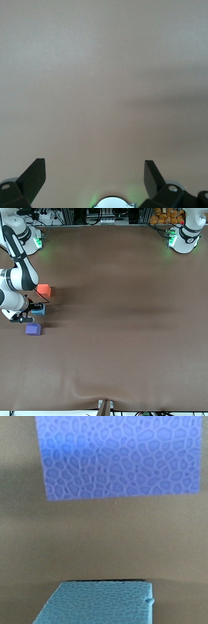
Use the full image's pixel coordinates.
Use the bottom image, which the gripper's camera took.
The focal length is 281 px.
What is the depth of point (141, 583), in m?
0.18
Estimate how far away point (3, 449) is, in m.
0.16
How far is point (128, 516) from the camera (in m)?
0.17
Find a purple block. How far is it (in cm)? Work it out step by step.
Location: (118, 441)
Endpoints: (38, 444), (200, 444)
Apparent span = 200 - 38 = 162 px
Physical span ≈ 8.4 cm
Distance = focal length * physical span / apparent span = 281 * 8.4 / 162 = 14.6 cm
